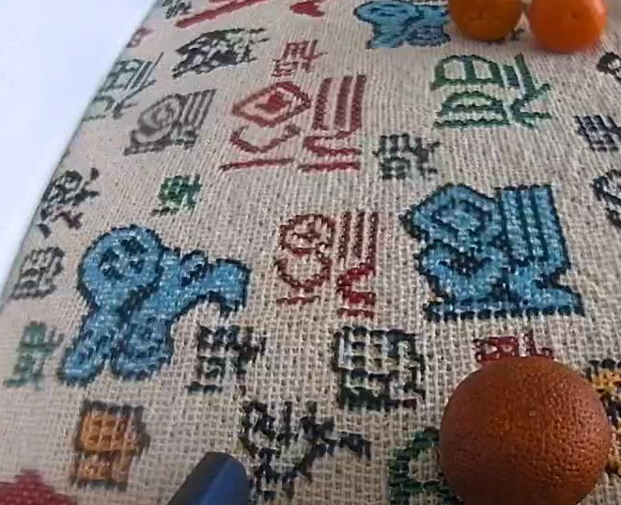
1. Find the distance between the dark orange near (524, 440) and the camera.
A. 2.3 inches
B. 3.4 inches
B.
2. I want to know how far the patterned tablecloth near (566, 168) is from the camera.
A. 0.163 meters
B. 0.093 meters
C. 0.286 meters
A.
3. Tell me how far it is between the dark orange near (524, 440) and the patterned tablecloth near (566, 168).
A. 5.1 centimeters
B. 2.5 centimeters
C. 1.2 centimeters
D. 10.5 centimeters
D.
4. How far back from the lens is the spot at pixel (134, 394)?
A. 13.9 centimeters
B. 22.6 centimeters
A.
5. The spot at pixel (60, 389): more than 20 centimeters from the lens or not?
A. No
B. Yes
A.
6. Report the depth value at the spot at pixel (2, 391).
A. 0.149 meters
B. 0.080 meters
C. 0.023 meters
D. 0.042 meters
A.
